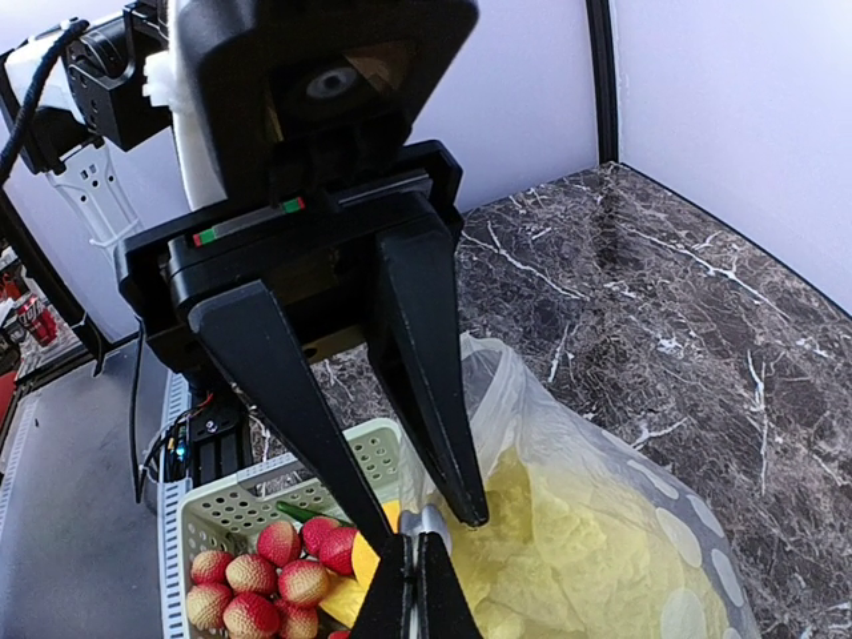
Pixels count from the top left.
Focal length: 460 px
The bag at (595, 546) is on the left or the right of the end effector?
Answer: From what I can see, right.
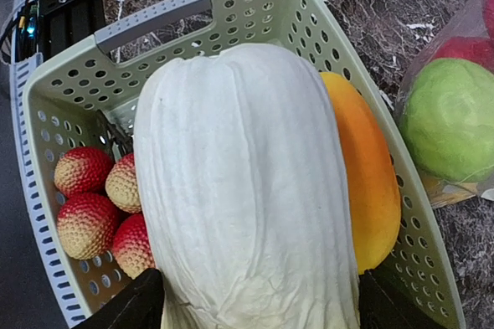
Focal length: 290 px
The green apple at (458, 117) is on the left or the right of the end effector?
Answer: From what I can see, right.
